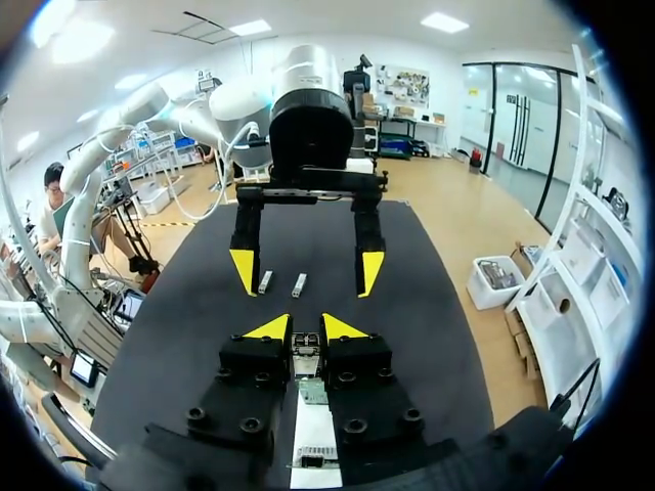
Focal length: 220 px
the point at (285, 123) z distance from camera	5.6 in
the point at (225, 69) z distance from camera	101.2 in
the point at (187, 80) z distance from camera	104.6 in
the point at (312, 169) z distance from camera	7.5 in
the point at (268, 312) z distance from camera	14.4 in
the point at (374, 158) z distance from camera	107.0 in
